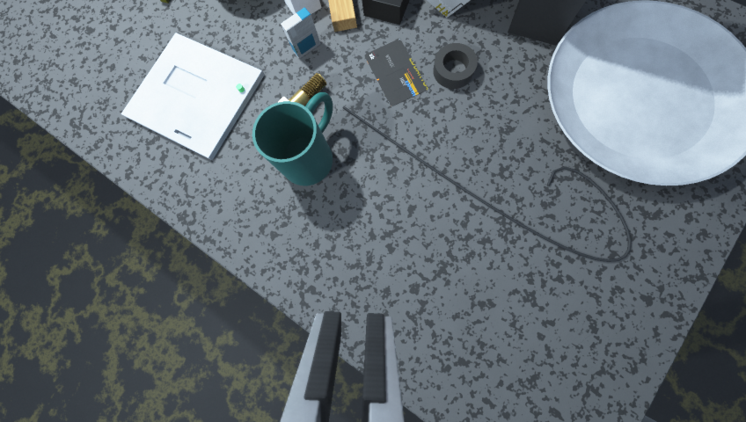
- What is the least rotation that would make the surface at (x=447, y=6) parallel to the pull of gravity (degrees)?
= 0
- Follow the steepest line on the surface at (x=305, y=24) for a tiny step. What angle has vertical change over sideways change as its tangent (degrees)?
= 89
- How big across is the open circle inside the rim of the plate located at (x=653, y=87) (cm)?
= 23.2
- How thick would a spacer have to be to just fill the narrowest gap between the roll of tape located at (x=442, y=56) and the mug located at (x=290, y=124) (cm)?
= 13.9
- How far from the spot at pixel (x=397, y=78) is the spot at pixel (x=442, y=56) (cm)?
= 6.2
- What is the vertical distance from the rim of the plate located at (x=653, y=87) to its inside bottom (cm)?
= 1.8
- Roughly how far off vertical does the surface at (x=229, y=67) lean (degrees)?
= 90
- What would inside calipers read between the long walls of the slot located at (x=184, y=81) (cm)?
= 3.0
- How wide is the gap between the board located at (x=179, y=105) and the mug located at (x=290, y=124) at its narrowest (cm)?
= 8.0
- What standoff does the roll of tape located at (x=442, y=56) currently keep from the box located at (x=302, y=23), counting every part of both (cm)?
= 15.8
